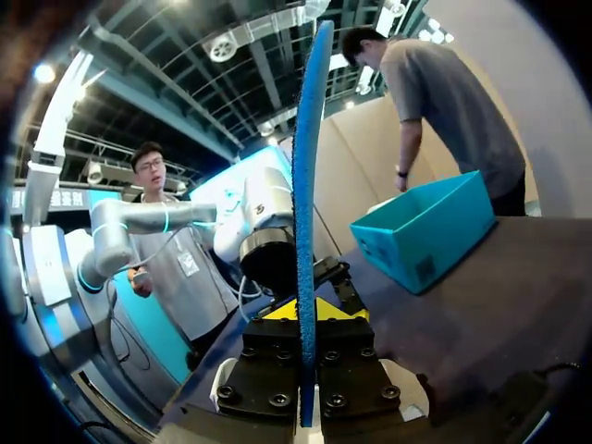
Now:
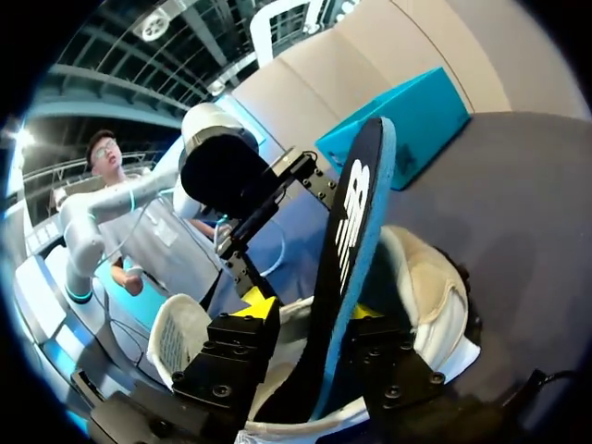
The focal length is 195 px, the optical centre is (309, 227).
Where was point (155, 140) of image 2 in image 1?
[198, 160]
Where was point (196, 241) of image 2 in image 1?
[214, 281]
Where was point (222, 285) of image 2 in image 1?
[230, 331]
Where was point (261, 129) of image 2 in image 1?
hidden
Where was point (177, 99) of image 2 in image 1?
[227, 128]
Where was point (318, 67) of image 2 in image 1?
[364, 135]
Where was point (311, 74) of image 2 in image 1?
[356, 142]
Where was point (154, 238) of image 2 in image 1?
[175, 262]
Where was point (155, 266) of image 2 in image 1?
[168, 287]
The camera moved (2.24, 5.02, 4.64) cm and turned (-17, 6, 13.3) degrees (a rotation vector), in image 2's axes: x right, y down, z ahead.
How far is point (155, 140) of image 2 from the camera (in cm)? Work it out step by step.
Same point in image 1: (198, 160)
Lens distortion: too large to triangulate
Estimated depth: about 447.3 cm
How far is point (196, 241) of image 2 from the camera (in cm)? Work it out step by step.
Same point in image 1: (214, 281)
Lens distortion: too large to triangulate
Estimated depth: about 82.4 cm
